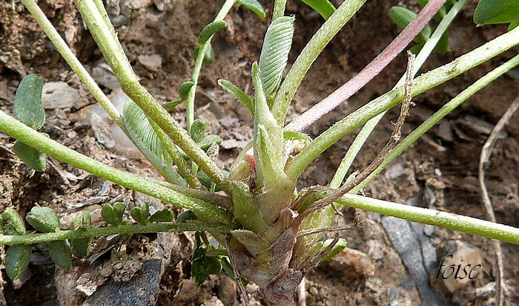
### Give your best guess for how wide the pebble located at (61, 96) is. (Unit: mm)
7 millimeters

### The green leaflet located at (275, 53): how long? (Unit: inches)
0.7 inches

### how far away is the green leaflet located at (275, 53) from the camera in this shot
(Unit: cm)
12.6 centimeters

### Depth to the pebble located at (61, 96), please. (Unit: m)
0.160 meters

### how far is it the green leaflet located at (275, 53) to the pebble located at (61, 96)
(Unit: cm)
6.4 centimeters

